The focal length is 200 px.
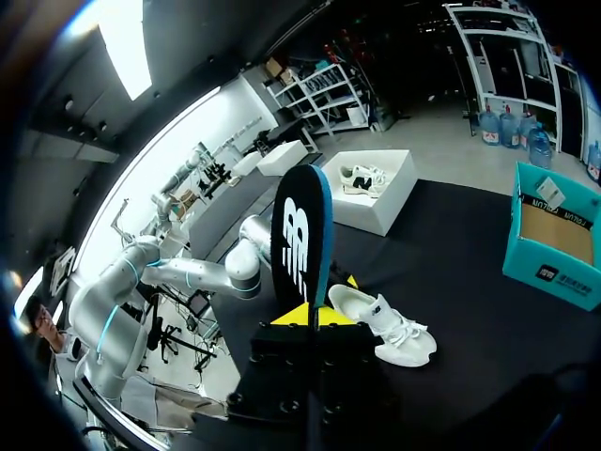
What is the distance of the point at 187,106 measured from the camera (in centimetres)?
305.7

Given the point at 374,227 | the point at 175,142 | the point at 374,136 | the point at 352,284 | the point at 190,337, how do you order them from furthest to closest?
the point at 175,142 → the point at 374,136 → the point at 190,337 → the point at 374,227 → the point at 352,284

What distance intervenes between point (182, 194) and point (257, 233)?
411.9cm

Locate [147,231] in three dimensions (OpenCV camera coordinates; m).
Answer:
(-1.437, 0.003, 1.250)

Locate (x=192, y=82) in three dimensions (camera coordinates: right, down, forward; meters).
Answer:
(-2.781, -3.405, 2.873)

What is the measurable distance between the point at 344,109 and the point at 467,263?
13.956 ft

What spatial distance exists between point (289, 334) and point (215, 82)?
527.4 centimetres

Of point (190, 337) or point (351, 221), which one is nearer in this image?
point (351, 221)

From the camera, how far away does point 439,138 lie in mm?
2043

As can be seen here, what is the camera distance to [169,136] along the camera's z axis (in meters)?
3.10

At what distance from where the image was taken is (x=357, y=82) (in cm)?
257.2

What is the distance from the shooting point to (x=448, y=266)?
43.5 centimetres

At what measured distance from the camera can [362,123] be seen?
3155 millimetres

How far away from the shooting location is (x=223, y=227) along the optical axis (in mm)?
1444

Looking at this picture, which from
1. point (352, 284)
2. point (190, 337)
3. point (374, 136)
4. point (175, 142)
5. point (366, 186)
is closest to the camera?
point (352, 284)

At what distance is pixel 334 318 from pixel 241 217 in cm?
140.2

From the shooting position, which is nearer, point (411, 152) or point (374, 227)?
point (374, 227)

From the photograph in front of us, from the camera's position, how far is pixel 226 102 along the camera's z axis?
361.2cm

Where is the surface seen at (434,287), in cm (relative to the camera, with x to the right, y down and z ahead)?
(30.6, 14.5, 42.4)

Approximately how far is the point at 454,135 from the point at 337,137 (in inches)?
93.41

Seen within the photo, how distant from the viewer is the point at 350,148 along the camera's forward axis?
3042mm

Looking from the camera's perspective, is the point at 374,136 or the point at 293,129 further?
the point at 293,129

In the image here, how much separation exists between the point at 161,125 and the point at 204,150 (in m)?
3.39
